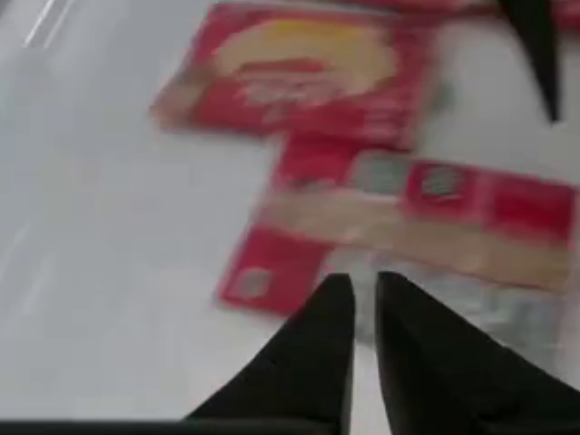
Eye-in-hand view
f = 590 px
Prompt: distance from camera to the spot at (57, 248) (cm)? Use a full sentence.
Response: The depth at the spot at (57, 248) is 33.4cm.

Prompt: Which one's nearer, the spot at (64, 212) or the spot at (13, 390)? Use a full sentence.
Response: The nearer to the camera, of the spot at (64, 212) and the spot at (13, 390), is the spot at (13, 390).

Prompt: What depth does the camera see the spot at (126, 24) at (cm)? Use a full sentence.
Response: From the look of it, the spot at (126, 24) is 44.2cm from the camera.

